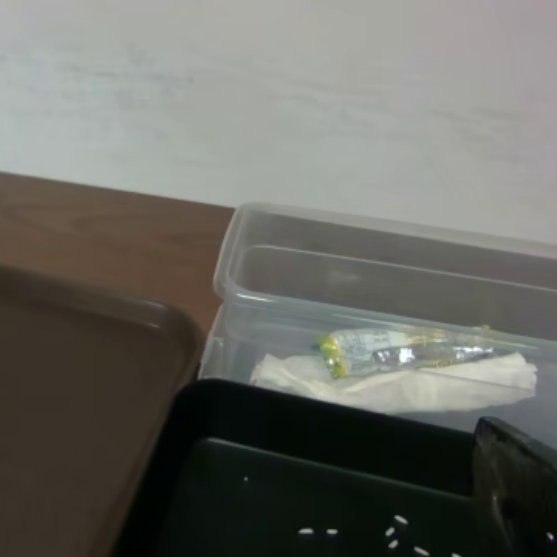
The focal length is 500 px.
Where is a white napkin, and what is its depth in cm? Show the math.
Position in the image: (494, 381)
Edges: (254, 384), (536, 382)
Span in the image = sqrt((536 - 254)^2 + (384 - 382)^2) = 282 px
Real span: about 19.4 cm
Depth = focal length * real span / span in the image = 500 * 19.4 / 282 = 34.4 cm
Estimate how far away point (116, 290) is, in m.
0.447
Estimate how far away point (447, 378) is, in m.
0.338
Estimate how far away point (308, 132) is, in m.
0.562
